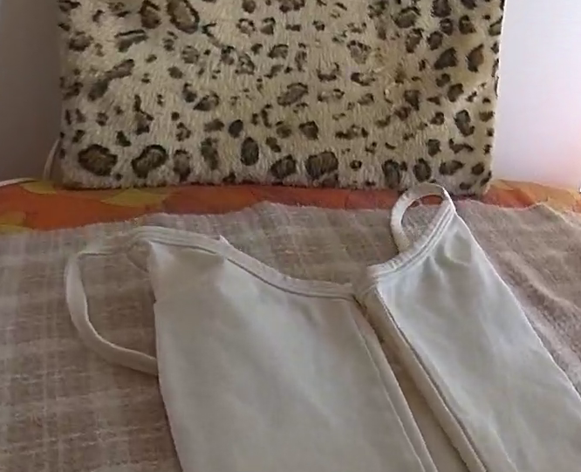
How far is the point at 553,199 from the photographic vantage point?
20.85 inches

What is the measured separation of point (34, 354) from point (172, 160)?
0.621 feet

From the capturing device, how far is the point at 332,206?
1.294ft

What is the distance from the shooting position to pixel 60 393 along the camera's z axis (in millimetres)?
202

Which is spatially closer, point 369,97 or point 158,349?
point 158,349

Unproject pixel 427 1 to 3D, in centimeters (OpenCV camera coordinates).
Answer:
(11.5, -20.3, 41.4)

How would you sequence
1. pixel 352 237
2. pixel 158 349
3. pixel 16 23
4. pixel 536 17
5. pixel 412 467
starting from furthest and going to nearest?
pixel 536 17, pixel 16 23, pixel 352 237, pixel 158 349, pixel 412 467

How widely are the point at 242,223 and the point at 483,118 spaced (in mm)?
252

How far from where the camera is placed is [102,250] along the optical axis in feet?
0.967

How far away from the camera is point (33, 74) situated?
1.356 ft

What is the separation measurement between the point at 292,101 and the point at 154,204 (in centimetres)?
13.0

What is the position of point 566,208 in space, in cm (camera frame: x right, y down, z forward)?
(28.8, -4.3, 51.2)

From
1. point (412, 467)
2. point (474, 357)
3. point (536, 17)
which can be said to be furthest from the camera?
point (536, 17)

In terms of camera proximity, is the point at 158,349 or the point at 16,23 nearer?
the point at 158,349

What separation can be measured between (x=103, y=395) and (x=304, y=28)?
310mm

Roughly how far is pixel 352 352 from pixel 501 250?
194 millimetres

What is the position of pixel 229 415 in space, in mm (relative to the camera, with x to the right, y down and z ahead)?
(-23, 68, 194)

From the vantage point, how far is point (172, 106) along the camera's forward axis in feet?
1.213

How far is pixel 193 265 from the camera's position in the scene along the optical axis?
242 millimetres

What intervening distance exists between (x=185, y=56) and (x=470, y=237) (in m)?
0.231

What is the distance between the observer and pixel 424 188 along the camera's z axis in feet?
1.223

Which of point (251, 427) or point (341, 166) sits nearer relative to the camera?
point (251, 427)

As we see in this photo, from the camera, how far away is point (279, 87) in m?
0.396
